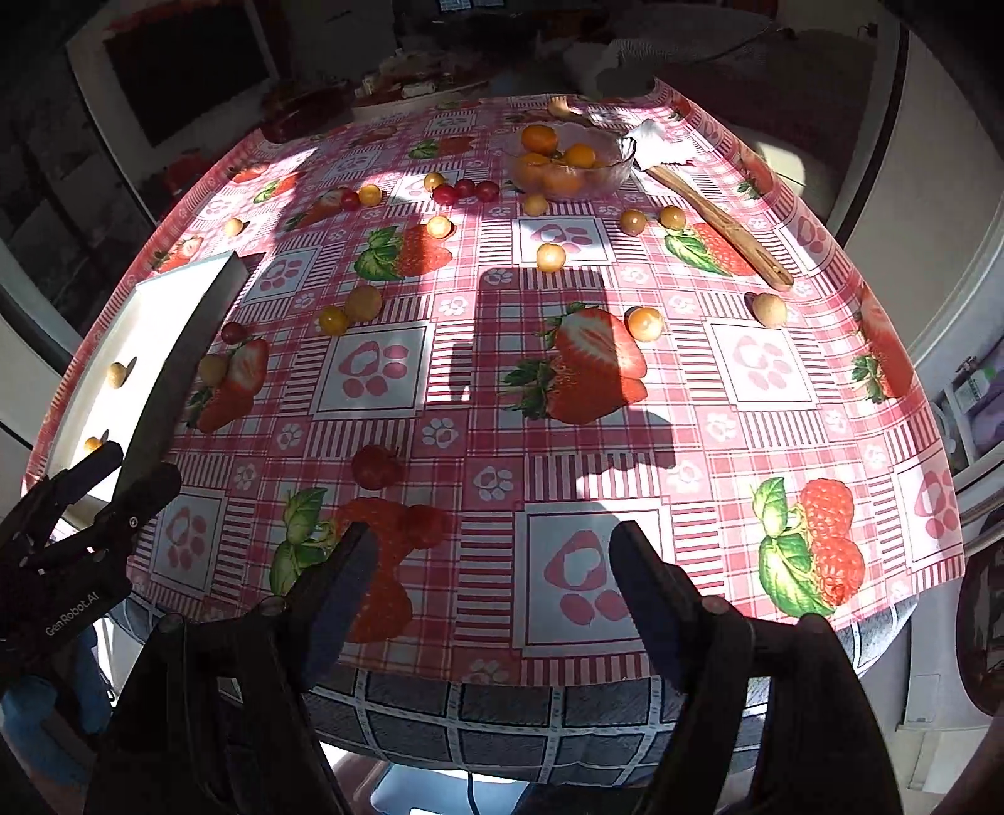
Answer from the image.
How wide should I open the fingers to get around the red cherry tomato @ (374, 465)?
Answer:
26 millimeters.
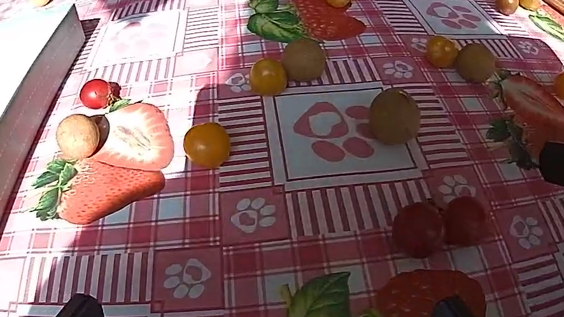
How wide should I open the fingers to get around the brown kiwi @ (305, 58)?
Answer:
25 millimeters.
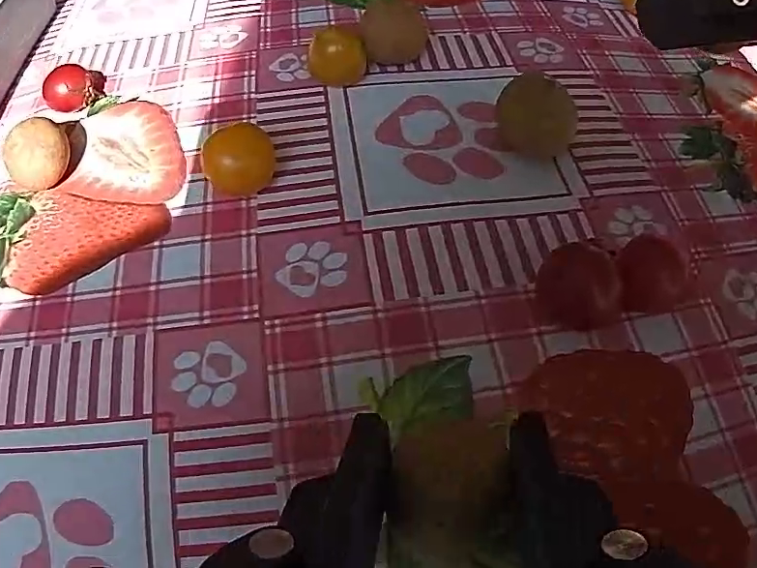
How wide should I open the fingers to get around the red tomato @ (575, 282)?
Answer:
21 millimeters.
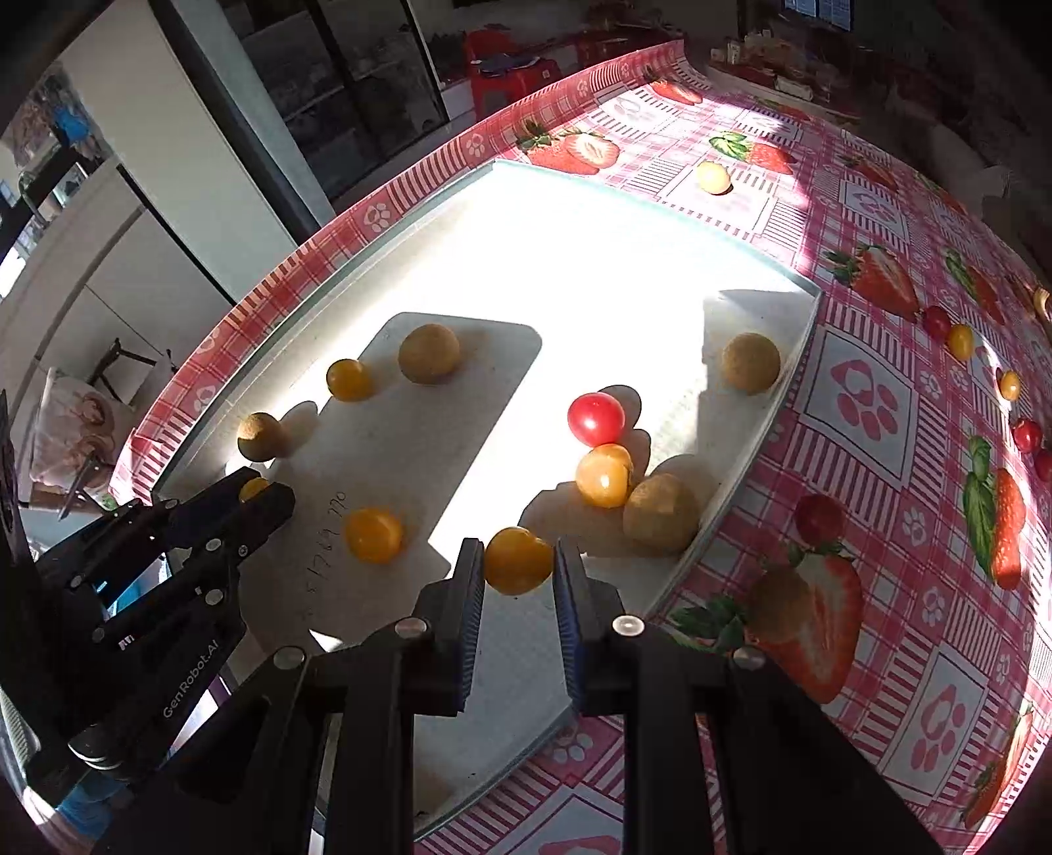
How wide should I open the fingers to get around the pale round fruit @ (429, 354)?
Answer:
28 millimeters.
